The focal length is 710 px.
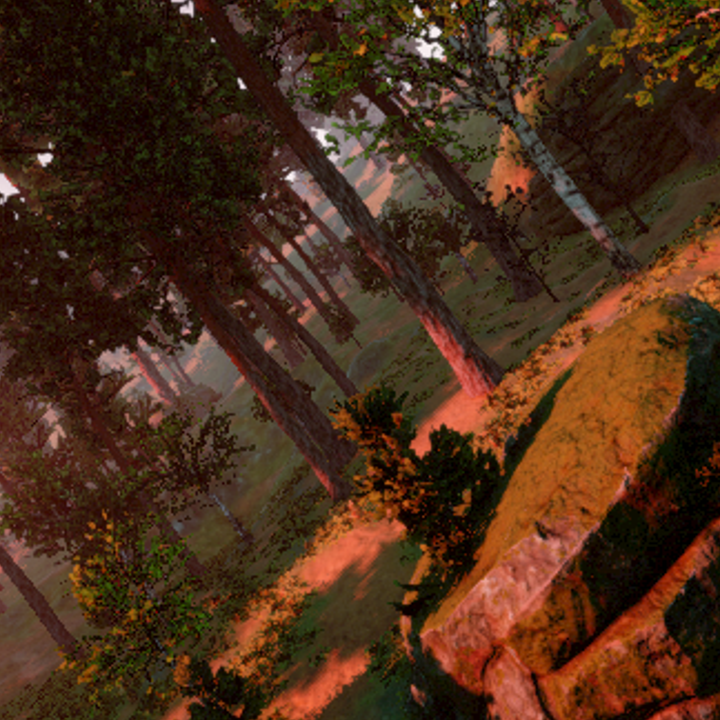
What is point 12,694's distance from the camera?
3299 cm

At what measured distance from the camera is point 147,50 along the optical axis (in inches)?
1026

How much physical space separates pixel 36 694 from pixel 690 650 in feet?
100

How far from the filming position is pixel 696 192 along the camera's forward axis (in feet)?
101

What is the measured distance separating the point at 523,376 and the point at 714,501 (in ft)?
50.1

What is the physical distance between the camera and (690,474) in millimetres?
10924

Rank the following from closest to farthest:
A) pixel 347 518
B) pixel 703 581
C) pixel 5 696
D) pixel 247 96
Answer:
pixel 703 581 < pixel 347 518 < pixel 247 96 < pixel 5 696

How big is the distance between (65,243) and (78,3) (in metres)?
8.75

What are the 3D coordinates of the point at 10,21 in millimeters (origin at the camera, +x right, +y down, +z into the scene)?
(-13407, -12983, 25337)

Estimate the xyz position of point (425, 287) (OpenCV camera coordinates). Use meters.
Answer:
(2.11, -2.57, 26.53)

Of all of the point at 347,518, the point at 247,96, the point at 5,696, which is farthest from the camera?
the point at 5,696

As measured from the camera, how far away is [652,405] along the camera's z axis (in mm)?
11007

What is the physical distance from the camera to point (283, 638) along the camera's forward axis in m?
21.1

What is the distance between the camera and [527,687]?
11954mm

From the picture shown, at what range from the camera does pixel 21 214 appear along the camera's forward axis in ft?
108

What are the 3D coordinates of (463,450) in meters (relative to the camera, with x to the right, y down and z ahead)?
(1.85, 1.75, 14.30)

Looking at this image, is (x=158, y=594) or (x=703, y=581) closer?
(x=703, y=581)

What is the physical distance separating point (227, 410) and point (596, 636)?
1884 inches

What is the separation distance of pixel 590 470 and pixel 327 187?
17.3 m

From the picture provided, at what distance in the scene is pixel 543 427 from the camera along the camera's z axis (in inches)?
531

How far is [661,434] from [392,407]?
180 inches

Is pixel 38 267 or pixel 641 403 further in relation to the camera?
pixel 38 267

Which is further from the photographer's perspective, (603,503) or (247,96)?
(247,96)
